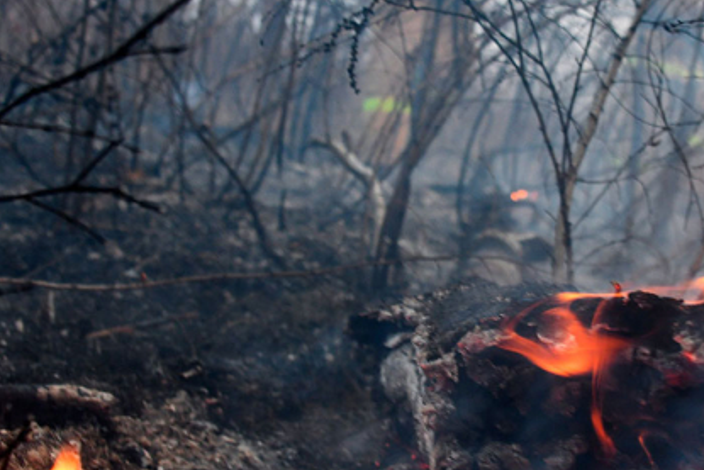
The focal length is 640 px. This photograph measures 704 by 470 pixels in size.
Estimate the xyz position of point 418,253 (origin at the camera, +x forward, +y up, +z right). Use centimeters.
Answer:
(754, -21, 80)

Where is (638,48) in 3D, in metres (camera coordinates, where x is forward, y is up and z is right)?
(11.92, 3.76, 5.77)

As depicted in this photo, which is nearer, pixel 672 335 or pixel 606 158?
pixel 672 335

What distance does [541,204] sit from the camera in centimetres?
1216

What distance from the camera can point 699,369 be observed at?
112 inches

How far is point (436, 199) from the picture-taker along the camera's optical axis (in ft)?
34.2

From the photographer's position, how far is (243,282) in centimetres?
589

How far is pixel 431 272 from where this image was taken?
702 cm

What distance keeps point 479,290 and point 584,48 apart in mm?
1603

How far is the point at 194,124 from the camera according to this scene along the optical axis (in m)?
5.75

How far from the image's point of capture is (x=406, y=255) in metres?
7.21

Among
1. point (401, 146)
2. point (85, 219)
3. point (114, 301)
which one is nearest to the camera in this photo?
point (114, 301)

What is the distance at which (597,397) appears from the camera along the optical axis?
3.02 metres

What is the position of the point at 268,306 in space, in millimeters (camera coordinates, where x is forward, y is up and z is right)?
(5572, -577, -660)

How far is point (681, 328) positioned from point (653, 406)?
0.40 m

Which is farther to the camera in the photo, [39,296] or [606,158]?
[606,158]

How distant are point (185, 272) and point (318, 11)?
3.66 metres

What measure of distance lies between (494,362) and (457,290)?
91 centimetres

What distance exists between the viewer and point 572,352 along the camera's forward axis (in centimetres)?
306

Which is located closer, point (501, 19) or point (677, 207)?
point (501, 19)

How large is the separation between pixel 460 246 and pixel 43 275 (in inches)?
180

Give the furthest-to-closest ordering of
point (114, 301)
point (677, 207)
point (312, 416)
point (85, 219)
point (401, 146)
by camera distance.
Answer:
point (401, 146) > point (677, 207) > point (85, 219) > point (114, 301) > point (312, 416)

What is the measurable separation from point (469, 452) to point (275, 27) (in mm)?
6611
